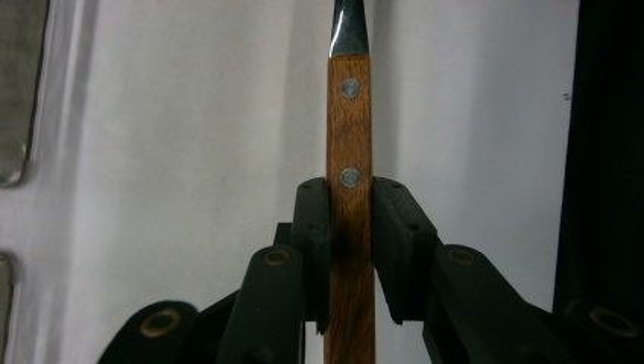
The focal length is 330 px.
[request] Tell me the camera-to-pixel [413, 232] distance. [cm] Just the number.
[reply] 6.7
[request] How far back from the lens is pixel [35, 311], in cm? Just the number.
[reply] 15.3
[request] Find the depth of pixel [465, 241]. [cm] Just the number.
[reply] 13.7
